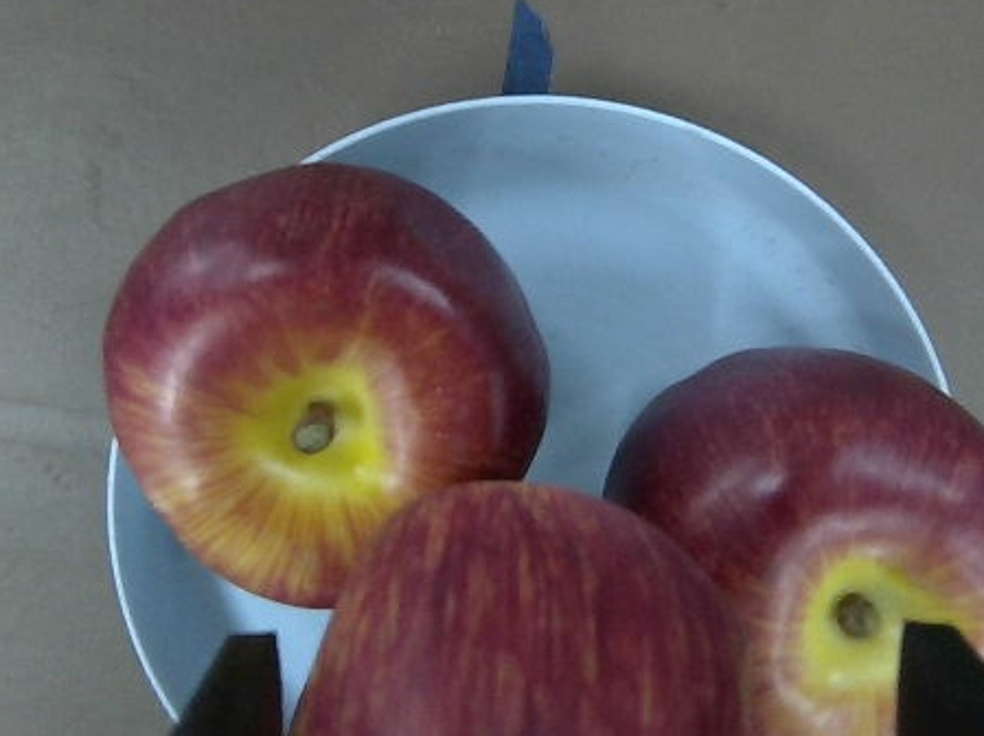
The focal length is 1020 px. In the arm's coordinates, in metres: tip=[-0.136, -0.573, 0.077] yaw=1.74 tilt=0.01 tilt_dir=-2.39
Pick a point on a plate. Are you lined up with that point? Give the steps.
Plate: pixel (662, 250)
Going straight down, the gripper lands at: (565, 507)
Offset right in the picture: about 0.021 m
Offset up in the picture: about 0.059 m
Picture right, in the arm's axes = (cos(yaw), sin(yaw)) = (cos(1.74), sin(1.74)) = (-0.168, 0.986)
Picture up, in the arm's axes = (-sin(yaw), cos(yaw)) = (-0.986, -0.168)
Move = offset right * picture right + offset up * picture up = 0.021 * (-0.168, 0.986) + 0.059 * (-0.986, -0.168) = (-0.062, 0.011) m
Target = tip + move = (-0.136, -0.573) + (-0.062, 0.011) = (-0.198, -0.562) m
Length of the move = sqrt((-0.062)^2 + 0.011^2) = 0.063 m
Lined up (within 0.02 m)? 0.063 >= 0.02, so no
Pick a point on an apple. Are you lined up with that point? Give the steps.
Apple: pixel (325, 355)
Going straight down, the gripper lands at: (565, 507)
Offset right in the picture: about -0.039 m
Offset up in the picture: about 0.048 m
Picture right, in the arm's axes = (cos(yaw), sin(yaw)) = (cos(1.74), sin(1.74)) = (-0.168, 0.986)
Picture up, in the arm's axes = (-sin(yaw), cos(yaw)) = (-0.986, -0.168)
Move = offset right * picture right + offset up * picture up = -0.039 * (-0.168, 0.986) + 0.048 * (-0.986, -0.168) = (-0.041, -0.047) m
Target = tip + move = (-0.136, -0.573) + (-0.041, -0.047) = (-0.177, -0.620) m
Length of the move = sqrt((-0.041)^2 + (-0.047)^2) = 0.062 m
Lined up (within 0.02 m)? 0.062 >= 0.02, so no
